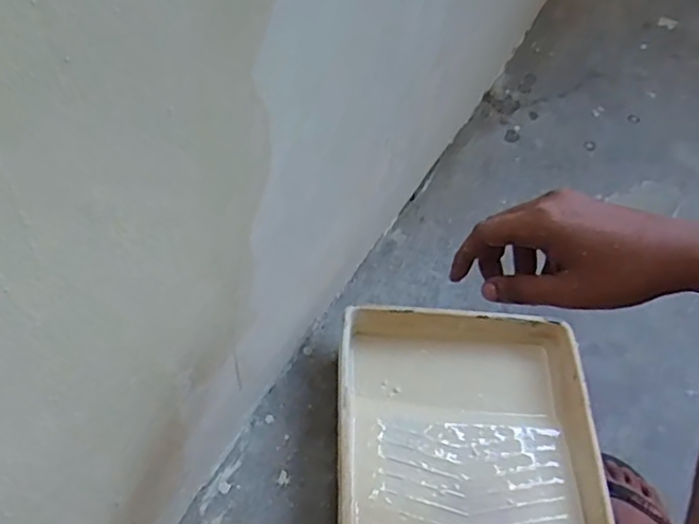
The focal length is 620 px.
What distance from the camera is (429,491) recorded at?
0.699 meters

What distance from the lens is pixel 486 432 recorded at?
30.21 inches

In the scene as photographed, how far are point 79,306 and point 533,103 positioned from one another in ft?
3.274

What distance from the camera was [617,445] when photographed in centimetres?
81.5

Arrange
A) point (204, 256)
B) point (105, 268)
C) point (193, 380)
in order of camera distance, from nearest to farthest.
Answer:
1. point (105, 268)
2. point (204, 256)
3. point (193, 380)

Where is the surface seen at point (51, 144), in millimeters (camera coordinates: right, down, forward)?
(-119, -47, 240)

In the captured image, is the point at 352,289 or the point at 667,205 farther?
the point at 667,205

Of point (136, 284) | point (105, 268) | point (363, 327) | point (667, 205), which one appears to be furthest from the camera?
point (667, 205)

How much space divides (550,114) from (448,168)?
0.233m

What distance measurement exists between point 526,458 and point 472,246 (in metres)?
0.394

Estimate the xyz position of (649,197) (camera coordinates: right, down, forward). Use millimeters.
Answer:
(484, -102, 1081)

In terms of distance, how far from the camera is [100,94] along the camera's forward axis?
0.253 m

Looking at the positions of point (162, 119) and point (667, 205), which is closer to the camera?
point (162, 119)

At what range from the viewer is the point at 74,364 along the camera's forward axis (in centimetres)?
32.9

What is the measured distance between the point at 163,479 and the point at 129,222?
35.6 cm

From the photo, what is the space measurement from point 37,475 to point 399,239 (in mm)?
676

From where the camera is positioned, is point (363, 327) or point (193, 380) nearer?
point (193, 380)

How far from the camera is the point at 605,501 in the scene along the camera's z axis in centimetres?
68.8

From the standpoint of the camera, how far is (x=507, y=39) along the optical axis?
1152mm

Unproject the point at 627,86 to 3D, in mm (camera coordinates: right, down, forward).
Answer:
(492, -312, 1198)

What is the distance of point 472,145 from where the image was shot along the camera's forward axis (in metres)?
1.084

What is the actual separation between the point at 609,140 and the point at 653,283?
784 mm

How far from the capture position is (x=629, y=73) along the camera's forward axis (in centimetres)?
121.4
